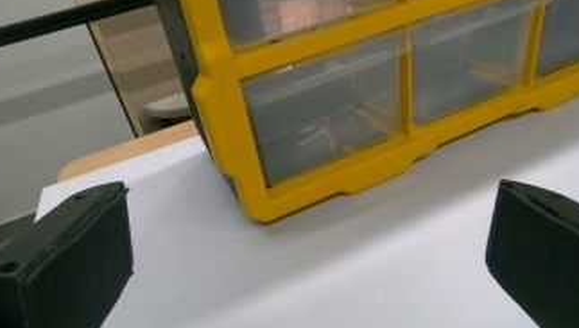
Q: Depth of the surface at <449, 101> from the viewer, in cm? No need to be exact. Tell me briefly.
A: In camera coordinates, the surface at <449, 101> has a depth of 31 cm.
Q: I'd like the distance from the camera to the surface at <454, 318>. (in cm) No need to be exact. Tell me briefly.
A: Measured from the camera, the surface at <454, 318> is 20 cm away.
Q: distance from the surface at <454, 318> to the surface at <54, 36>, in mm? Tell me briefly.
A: The surface at <454, 318> and the surface at <54, 36> sit about 1334 mm from each other.
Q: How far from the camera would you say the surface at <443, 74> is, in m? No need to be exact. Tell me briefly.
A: The surface at <443, 74> lies at roughly 0.30 m from the camera.
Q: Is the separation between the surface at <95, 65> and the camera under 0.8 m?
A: no
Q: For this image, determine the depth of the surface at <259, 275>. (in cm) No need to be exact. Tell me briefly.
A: The z-distance from the camera to the surface at <259, 275> is 24 cm.
